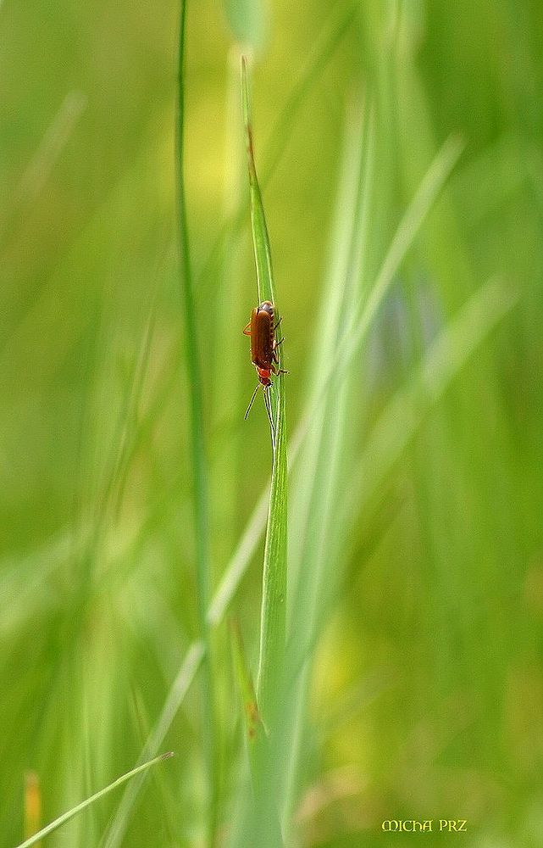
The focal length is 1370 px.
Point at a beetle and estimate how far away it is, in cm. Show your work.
Location: (263, 349)
Edges: (263, 302), (272, 429)
Size in the image = sqrt((272 - 263)^2 + (429 - 302)^2) = 127 px
Actual size ≈ 1.4 cm
Distance from the camera = focal length * actual size / size in the image = 1370 * 1.4 / 127 = 15.1 cm
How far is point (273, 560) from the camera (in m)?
0.112
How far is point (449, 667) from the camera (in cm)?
19.2
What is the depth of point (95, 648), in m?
0.175
